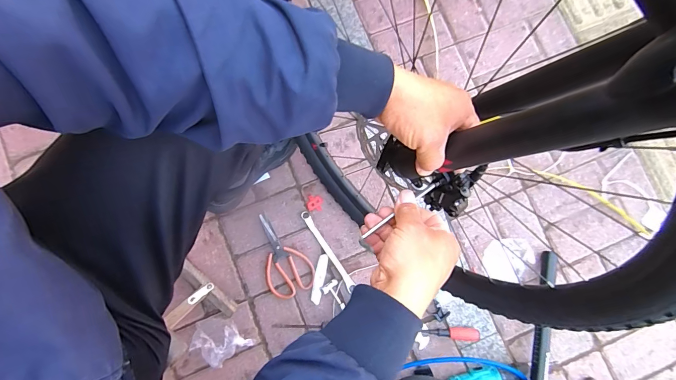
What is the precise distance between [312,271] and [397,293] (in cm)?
50.6

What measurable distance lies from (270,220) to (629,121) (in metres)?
0.680

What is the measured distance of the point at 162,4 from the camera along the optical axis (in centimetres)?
22.0

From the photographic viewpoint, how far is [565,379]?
2.527 ft

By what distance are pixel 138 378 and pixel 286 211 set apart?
1.555 feet

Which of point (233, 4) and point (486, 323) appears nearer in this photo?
point (233, 4)

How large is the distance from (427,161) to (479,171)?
0.329 ft

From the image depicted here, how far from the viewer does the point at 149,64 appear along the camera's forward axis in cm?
22.9

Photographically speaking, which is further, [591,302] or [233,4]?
[591,302]

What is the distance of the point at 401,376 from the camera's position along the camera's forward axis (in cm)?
75.0

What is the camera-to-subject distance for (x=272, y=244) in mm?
789

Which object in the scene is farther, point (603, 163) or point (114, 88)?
point (603, 163)

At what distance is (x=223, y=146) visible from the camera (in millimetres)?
297

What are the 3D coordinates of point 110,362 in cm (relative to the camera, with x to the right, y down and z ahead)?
(-15.2, 11.5, 22.9)

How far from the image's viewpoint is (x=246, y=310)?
776 mm

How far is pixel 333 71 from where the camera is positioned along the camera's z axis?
0.270m

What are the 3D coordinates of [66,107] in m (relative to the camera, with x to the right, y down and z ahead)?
(-0.175, -0.053, 0.221)

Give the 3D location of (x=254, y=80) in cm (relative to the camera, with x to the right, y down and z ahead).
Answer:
(-6.3, -8.4, 26.1)

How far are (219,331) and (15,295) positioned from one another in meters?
0.616

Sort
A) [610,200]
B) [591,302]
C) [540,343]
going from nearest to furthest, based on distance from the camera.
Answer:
[591,302], [540,343], [610,200]

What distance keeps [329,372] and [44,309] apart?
191 mm

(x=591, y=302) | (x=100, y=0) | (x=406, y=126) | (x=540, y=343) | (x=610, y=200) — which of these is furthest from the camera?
(x=610, y=200)

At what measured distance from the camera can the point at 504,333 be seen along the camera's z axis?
2.577ft
